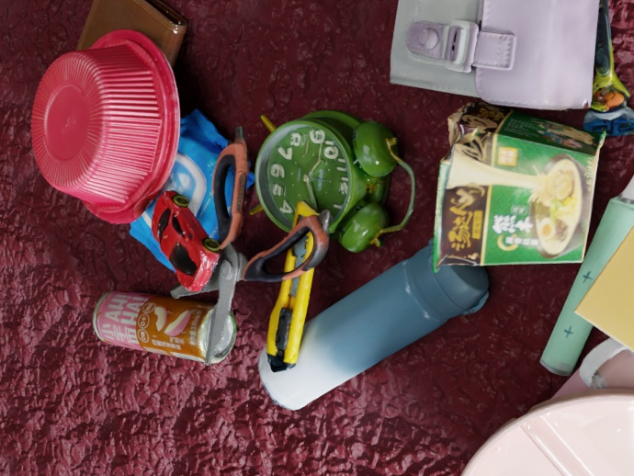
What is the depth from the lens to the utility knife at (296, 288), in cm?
71.7
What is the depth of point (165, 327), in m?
0.819
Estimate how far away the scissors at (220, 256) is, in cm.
73.9
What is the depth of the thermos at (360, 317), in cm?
72.1
